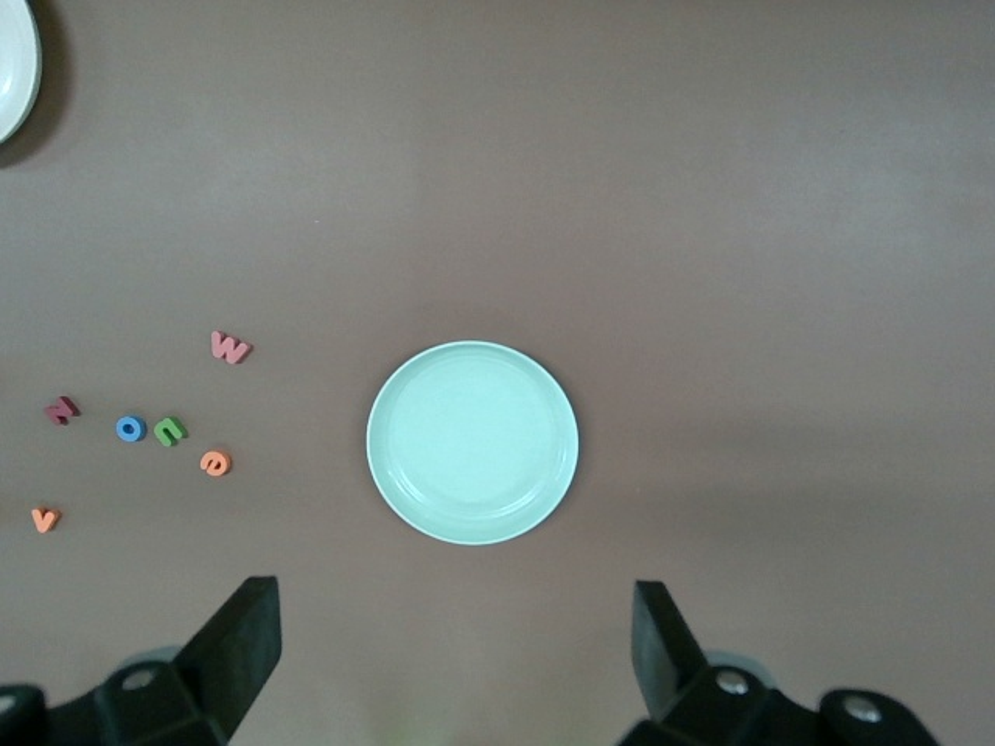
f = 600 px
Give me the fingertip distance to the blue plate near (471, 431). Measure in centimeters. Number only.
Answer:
41.7
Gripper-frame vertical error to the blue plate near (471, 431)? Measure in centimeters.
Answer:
down: 4.2
